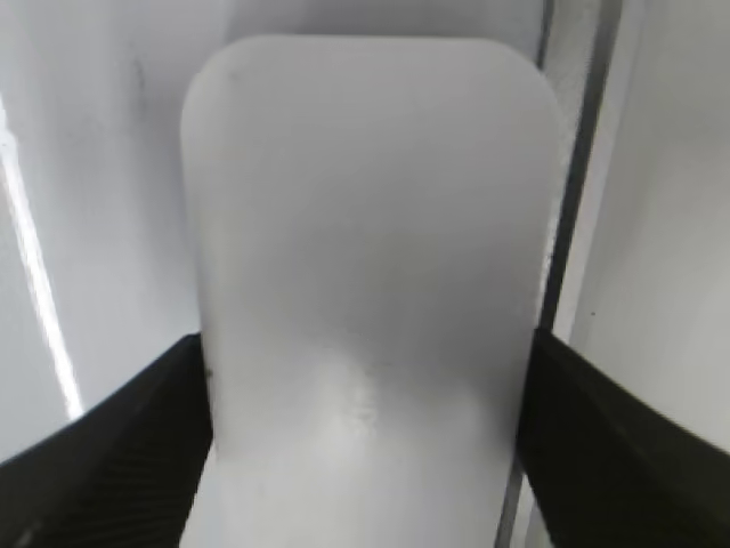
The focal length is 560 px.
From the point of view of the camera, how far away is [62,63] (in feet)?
0.366

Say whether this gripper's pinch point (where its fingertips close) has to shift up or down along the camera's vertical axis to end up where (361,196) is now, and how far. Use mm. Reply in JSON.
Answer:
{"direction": "up", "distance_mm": 34}

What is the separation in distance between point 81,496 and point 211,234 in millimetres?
41

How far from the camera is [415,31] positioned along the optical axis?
11.0cm

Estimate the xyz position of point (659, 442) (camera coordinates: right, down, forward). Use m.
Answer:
(0.040, 0.026, 0.077)

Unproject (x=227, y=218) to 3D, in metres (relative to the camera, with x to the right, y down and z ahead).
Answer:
(-0.022, -0.005, 0.090)

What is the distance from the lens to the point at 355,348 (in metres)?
0.097

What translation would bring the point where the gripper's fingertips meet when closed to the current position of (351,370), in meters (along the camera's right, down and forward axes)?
(-0.002, -0.005, -0.022)

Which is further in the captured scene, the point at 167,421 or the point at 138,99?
the point at 138,99

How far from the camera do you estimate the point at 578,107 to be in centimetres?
11.6

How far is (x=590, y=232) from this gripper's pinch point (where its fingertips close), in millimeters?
60

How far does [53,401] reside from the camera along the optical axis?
14.7cm

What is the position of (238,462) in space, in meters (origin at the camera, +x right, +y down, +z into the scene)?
(-0.025, 0.040, 0.107)

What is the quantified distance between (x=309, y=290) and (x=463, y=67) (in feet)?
0.139

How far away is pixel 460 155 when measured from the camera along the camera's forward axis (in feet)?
0.283

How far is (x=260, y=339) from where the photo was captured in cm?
9.7

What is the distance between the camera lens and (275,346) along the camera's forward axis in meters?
0.097

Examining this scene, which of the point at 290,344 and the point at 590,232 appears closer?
the point at 290,344

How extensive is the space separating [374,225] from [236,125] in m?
0.026

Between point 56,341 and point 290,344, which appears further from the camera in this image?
point 56,341

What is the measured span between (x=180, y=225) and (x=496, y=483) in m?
0.086

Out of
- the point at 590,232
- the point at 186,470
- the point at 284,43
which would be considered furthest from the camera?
the point at 590,232

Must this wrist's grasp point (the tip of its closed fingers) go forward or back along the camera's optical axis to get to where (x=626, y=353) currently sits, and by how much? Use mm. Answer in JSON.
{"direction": "forward", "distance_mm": 21}

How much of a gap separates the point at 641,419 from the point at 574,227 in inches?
2.13

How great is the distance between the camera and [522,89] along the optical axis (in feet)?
0.273

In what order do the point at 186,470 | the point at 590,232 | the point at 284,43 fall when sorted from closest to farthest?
the point at 284,43 < the point at 186,470 < the point at 590,232

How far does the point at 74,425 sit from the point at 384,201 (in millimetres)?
57
